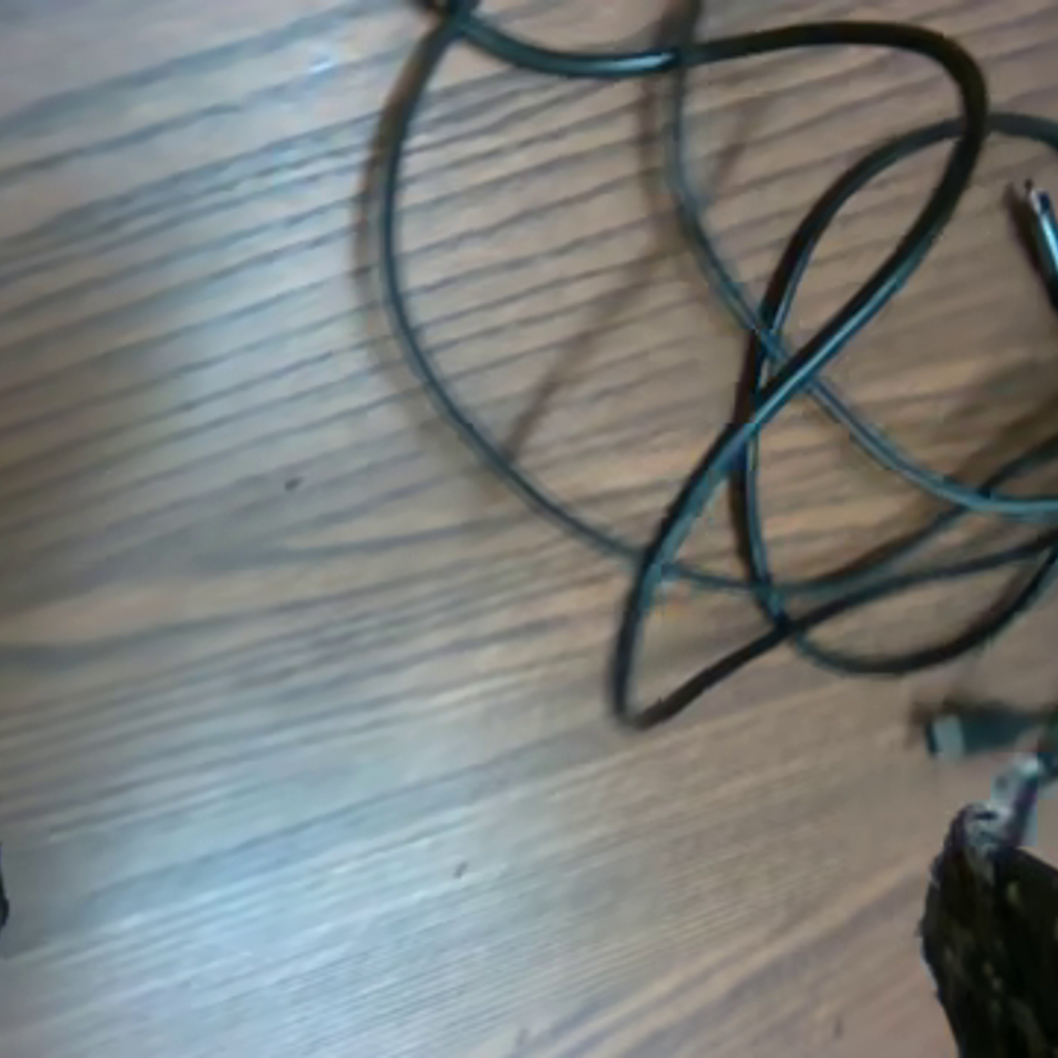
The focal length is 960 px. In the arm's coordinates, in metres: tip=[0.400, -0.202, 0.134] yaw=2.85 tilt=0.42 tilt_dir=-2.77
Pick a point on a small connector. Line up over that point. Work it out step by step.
Small connector: at (965, 730)
Spot straight below the gripper: (274, 559)
Gap right in the picture ≈ 0.221 m
Gap up in the picture ≈ -0.073 m
Picture right, in the arm's axes = (cos(yaw), sin(yaw)) = (cos(2.85), sin(2.85)) = (-0.958, 0.287)
Picture up, in the arm's axes = (-sin(yaw), cos(yaw)) = (-0.287, -0.958)
Move = gap right × picture right + gap up × picture up = 0.221 × (-0.958, 0.287) + (-0.073) × (-0.287, -0.958) = (-0.191, 0.133) m
Target = tip + move = (0.400, -0.202) + (-0.191, 0.133) = (0.209, -0.069) m
Length of the move = √((-0.191)² + 0.133²) = 0.233 m
Already lined up (within 0.02 m)? 0.233 ≥ 0.02, so no
